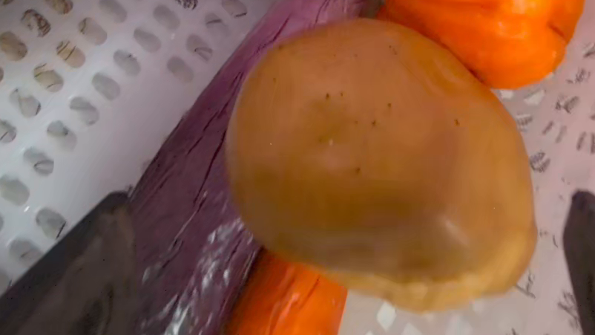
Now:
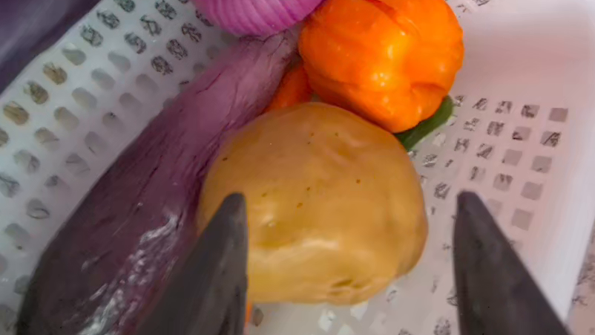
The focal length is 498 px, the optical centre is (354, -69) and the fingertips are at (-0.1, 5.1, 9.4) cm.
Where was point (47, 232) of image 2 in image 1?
[54, 190]
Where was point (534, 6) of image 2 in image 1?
out of view
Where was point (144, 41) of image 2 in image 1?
out of view
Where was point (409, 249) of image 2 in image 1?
[507, 237]
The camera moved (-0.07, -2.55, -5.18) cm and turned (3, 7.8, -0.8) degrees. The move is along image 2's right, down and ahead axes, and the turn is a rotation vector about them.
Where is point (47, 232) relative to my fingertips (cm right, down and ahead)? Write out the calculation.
In image 1: (54, 190)
Lens distortion: small
Corrected for the turn = (54, 190) rotated by (-3, -7.8, 0.8) degrees = (-64, 248)
Parallax in x = -64 - 47 = -111 px
Pixels from centre = -64 - 354 = -418 px
Depth = (focal length * move right - pixels from centre * move ahead) / parallax = (498 * (-0.07) - (-418) * (-5.18)) / (-111) = (-34.86 - 2165.24) / (-111) = -2200.1 / (-111) = 19.8 cm
Right of the camera ~ -12.2 cm
Down from the camera ~ 11.2 cm
Offset = (right, down, depth) - fingertips = (-12.2, 11.2, 19.8) - (-0.1, 5.1, 9.4) = (-12.1, 6.1, 10.4) cm
Between the fingers? no
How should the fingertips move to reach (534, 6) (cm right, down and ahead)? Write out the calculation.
In image 1: out of view, so can't triangulate
Depth by eye ~ 21.3 cm
Right of the camera ~ 7.7 cm
Down from the camera ~ 3.0 cm
Offset = (right, down, depth) - fingertips = (7.7, 3.0, 21.3) - (-0.1, 5.1, 9.4) = (7.8, -2.1, 11.9) cm
Between the fingers? no
